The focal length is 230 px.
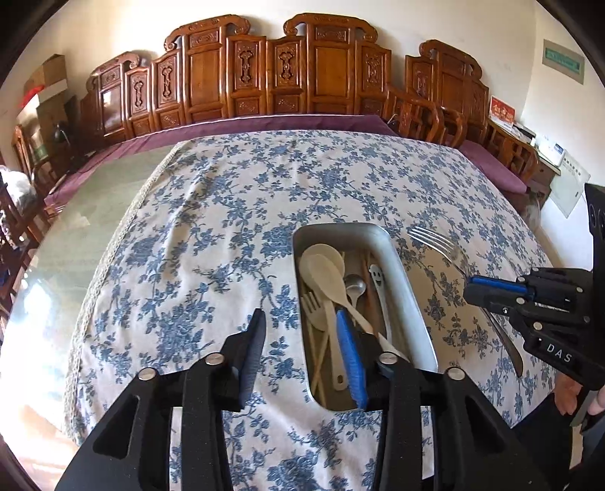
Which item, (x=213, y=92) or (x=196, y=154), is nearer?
(x=196, y=154)

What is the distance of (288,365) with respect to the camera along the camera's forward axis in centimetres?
22.6

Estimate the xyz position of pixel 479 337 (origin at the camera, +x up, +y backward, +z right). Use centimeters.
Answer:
(-11.2, -23.8, 24.4)

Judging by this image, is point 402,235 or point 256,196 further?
point 256,196

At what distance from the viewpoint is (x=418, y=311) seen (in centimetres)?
20.9

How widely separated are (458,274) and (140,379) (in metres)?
0.391

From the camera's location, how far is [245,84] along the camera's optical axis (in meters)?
0.990

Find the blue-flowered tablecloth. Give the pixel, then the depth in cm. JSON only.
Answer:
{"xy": [212, 227], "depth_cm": 35.5}

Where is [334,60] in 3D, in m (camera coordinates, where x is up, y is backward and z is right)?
(1.075, -0.928, 0.178)

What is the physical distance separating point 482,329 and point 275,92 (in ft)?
4.399

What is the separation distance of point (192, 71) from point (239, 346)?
58.40 inches

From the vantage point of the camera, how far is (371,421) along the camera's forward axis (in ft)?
0.610

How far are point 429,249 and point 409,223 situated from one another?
63 mm

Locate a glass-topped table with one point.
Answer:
(87, 212)

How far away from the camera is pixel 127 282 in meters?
0.279

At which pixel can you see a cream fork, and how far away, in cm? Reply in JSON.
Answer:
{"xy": [313, 307], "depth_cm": 26.0}

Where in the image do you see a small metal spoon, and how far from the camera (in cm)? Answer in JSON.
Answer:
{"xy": [354, 284], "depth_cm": 28.5}

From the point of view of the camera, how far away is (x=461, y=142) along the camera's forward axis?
2.344ft

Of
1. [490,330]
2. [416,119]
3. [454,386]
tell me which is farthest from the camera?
[416,119]

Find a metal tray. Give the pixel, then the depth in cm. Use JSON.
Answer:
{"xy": [402, 273], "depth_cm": 24.6}

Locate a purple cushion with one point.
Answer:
(265, 127)

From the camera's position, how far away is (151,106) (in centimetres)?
97.3

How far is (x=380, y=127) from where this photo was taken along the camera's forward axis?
0.997 m
